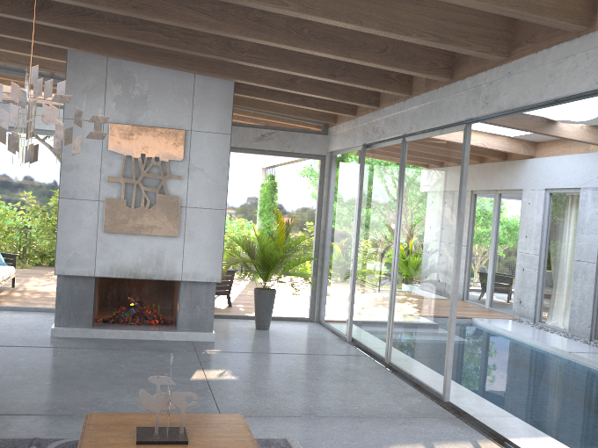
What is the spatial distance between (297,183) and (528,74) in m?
6.66

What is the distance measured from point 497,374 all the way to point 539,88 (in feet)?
15.2

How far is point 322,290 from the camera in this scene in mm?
12441

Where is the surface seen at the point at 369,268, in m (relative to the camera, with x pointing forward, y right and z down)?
(10.30, 0.94, 0.59)

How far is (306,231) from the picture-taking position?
12.5 metres

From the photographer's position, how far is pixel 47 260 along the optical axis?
11.7 metres

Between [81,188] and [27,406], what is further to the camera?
[81,188]

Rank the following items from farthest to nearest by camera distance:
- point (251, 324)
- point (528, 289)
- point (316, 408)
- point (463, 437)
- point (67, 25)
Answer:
point (528, 289) > point (251, 324) > point (67, 25) > point (316, 408) > point (463, 437)

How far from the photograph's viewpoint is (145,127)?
9.80 metres

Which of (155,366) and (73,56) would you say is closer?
(155,366)

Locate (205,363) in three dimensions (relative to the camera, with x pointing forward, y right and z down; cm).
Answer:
(870, -104, 155)

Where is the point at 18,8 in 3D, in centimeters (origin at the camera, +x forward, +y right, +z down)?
(782, -274, -211)

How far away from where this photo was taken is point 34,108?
4.14 metres

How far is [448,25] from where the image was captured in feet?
20.5

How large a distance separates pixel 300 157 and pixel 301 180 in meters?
0.36

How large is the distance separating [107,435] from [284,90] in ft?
19.1

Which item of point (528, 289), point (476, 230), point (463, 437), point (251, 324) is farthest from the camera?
point (476, 230)

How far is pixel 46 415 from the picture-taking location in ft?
20.5

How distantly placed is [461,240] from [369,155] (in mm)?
3395

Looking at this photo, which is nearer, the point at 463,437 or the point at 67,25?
the point at 463,437

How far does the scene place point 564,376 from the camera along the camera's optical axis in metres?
9.60

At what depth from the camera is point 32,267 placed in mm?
11682

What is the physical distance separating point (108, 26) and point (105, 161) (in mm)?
2193
